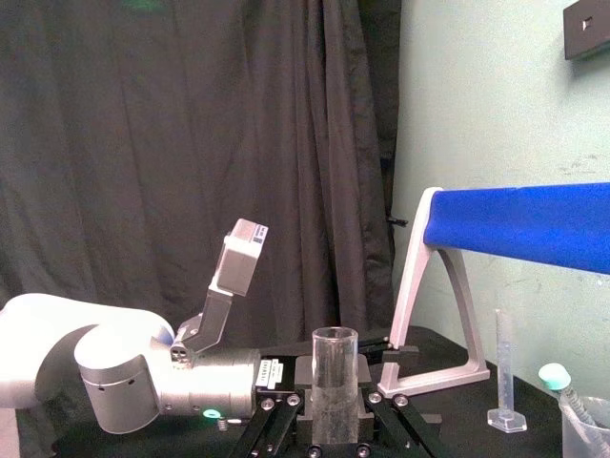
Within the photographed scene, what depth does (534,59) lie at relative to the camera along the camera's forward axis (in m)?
0.751

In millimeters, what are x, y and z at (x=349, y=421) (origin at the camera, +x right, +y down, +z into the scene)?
(15, 70, 140)

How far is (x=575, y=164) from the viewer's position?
69.0 centimetres

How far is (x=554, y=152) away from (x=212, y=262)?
0.913 meters

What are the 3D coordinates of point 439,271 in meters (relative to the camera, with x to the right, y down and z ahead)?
(0.391, 0.108, 1.117)

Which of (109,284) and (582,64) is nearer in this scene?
(582,64)

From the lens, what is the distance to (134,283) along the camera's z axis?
1.157 meters

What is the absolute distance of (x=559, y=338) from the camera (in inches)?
30.03

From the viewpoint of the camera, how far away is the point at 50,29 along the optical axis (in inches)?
43.69

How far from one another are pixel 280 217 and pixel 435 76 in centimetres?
58.6

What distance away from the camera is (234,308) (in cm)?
112.8

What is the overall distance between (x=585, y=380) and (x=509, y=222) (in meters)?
0.574

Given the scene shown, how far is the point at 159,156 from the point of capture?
1.130 meters

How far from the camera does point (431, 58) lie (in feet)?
3.442

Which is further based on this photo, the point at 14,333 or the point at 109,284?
the point at 109,284

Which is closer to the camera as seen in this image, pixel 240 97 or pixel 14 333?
pixel 14 333

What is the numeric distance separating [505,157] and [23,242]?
4.539 ft

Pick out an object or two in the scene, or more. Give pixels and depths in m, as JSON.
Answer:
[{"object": "tube", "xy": [335, 378], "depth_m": 0.142}]
